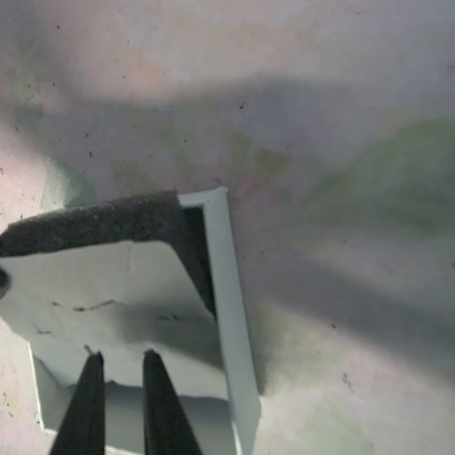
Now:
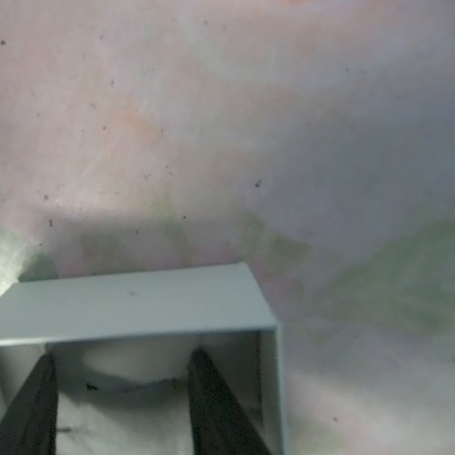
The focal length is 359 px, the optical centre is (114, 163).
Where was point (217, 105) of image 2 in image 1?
[204, 46]
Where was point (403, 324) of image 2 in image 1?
[392, 227]
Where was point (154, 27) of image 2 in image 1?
out of view
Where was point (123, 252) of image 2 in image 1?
[141, 172]
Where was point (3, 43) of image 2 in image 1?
[58, 27]
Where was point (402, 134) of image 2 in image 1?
[367, 45]
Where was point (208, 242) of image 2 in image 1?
[205, 159]
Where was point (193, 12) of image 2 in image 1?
out of view
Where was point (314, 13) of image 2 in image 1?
out of view
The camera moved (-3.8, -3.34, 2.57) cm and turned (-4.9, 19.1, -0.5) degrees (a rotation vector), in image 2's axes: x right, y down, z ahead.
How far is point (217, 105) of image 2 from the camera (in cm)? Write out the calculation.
In image 1: (204, 46)
Lens distortion: small, but non-square pixels can throw off triangulation
Depth ≈ 9.7 cm
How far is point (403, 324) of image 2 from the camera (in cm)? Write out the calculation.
In image 1: (392, 227)
Lens distortion: small, but non-square pixels can throw off triangulation
Depth ≈ 9.8 cm
